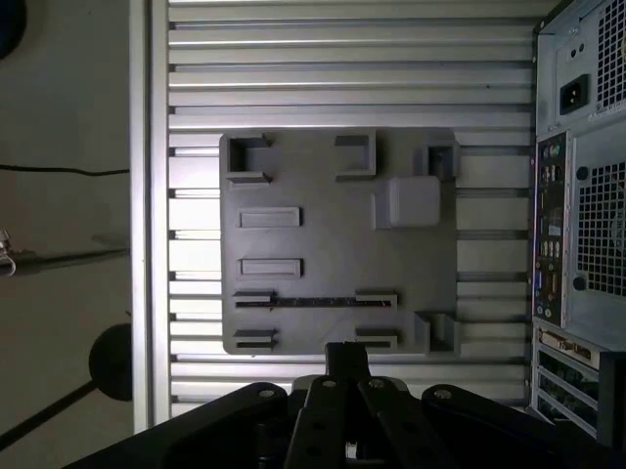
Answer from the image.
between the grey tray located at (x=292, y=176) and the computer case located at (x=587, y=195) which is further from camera grey tray
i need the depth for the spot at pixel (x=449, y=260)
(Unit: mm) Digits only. 355
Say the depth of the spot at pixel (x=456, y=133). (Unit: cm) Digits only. 35.6
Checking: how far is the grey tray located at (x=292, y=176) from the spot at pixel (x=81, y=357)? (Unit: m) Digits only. 1.184
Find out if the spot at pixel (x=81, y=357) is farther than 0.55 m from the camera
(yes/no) Yes.
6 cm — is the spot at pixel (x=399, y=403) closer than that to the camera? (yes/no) No.
